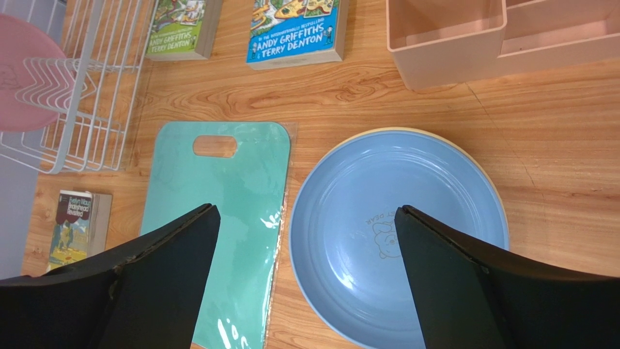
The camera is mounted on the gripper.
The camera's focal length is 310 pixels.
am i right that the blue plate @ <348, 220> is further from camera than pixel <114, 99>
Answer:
Nope
